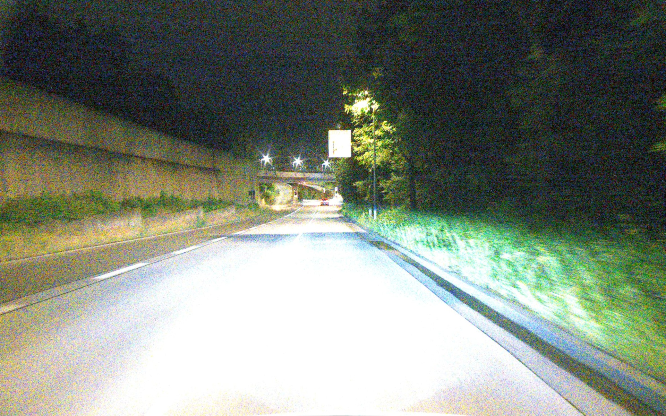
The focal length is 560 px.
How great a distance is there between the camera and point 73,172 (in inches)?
1030

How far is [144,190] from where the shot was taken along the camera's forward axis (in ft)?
120

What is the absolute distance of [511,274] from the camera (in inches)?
419

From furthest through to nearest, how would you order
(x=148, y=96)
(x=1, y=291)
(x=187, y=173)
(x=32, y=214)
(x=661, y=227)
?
(x=148, y=96) > (x=187, y=173) > (x=32, y=214) > (x=1, y=291) > (x=661, y=227)

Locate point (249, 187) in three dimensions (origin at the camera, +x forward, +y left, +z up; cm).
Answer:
(7713, 1226, 230)

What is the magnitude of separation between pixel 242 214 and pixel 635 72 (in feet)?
174

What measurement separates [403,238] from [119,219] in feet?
44.5

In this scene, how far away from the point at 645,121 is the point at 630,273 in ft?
6.97

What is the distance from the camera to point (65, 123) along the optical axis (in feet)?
84.6

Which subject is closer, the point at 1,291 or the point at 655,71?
the point at 655,71

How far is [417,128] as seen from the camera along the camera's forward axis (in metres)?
18.2

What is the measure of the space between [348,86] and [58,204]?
17.0 meters

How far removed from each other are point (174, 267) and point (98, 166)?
17856 mm

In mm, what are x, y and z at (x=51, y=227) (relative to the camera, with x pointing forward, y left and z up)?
(19818, 10148, -765)

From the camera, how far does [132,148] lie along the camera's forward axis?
114 ft

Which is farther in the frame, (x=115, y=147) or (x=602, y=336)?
(x=115, y=147)

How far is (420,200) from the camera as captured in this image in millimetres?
32116

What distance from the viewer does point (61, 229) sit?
67.0 ft

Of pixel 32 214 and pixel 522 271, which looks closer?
pixel 522 271

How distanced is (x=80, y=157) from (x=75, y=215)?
21.4ft

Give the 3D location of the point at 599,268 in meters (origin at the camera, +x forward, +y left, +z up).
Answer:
(9.03, -4.21, -0.98)

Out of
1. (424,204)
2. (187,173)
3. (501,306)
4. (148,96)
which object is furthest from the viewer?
(148,96)

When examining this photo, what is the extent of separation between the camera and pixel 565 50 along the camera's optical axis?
838 cm
